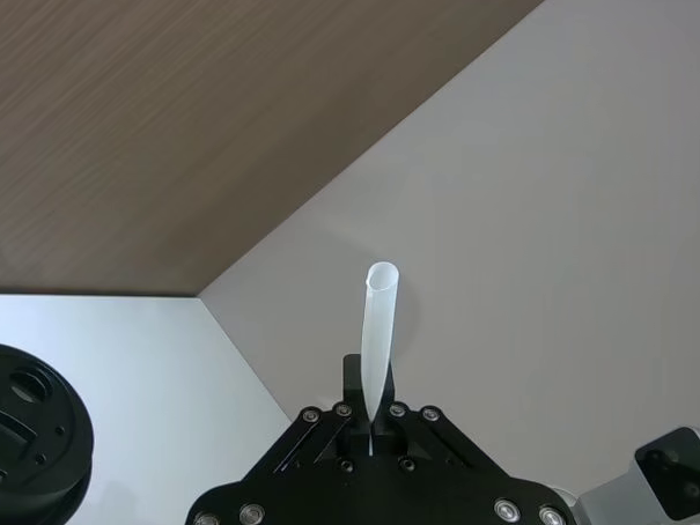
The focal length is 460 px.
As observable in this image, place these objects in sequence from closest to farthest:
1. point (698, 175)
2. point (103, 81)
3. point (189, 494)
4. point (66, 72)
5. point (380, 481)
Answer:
point (380, 481)
point (66, 72)
point (103, 81)
point (189, 494)
point (698, 175)

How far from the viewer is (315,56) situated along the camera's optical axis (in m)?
0.394

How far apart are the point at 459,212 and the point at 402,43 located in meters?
0.242

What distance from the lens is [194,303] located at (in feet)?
2.302

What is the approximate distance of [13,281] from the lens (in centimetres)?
38.1

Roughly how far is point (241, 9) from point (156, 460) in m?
0.362

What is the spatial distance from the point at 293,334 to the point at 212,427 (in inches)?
8.41

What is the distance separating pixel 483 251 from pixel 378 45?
302 millimetres

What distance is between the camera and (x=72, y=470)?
183mm

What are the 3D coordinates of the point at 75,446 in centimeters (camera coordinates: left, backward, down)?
(11.7, -19.2, 7.9)

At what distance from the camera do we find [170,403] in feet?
1.533

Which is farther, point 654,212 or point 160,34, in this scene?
point 654,212

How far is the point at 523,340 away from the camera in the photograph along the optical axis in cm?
60.3

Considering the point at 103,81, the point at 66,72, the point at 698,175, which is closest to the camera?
the point at 66,72

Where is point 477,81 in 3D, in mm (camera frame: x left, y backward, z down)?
(-172, -615, -244)

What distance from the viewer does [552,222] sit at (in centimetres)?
59.3

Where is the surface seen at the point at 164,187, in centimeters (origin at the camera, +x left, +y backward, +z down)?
(16.9, -41.4, -6.8)

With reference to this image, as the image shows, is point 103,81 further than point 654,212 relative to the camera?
No

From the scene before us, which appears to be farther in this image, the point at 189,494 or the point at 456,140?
the point at 456,140

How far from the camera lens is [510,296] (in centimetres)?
60.7

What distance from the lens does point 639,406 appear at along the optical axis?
0.568 meters

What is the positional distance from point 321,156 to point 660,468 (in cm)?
46.1

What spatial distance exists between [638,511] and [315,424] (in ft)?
1.000
